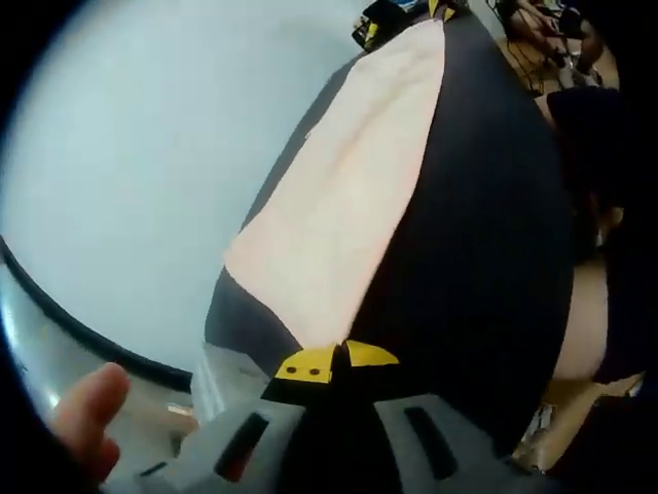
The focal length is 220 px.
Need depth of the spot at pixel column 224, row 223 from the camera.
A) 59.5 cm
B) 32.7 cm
A

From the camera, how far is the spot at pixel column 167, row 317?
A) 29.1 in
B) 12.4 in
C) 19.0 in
C

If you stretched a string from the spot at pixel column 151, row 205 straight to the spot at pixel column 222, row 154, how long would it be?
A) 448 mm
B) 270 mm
B

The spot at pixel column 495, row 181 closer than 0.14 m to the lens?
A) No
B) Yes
B

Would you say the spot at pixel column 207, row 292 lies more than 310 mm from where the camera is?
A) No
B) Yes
B

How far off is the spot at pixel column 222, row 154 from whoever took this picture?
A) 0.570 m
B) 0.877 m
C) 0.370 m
A

